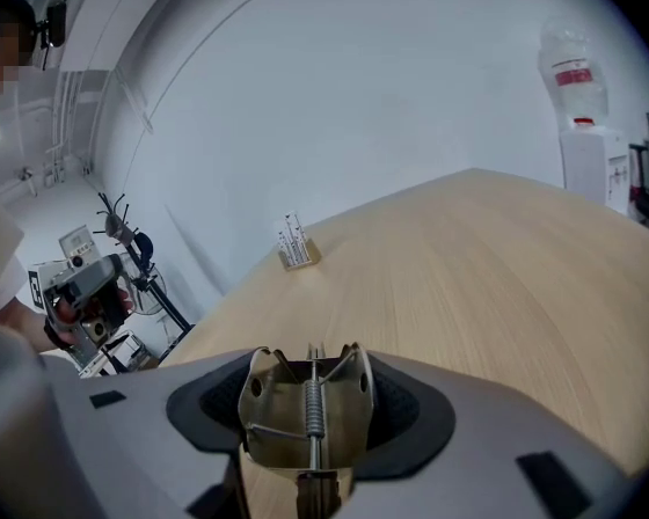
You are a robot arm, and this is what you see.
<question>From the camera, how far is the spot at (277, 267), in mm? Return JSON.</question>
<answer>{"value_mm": 567}</answer>
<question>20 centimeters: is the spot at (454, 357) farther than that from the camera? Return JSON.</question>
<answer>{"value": false}</answer>
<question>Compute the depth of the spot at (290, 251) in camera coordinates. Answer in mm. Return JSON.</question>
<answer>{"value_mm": 470}</answer>
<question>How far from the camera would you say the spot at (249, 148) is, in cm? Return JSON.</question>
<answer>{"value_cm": 82.1}</answer>
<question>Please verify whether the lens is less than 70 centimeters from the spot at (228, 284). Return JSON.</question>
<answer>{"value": false}</answer>
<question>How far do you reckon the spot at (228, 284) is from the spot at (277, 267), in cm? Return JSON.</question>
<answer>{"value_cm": 113.9}</answer>
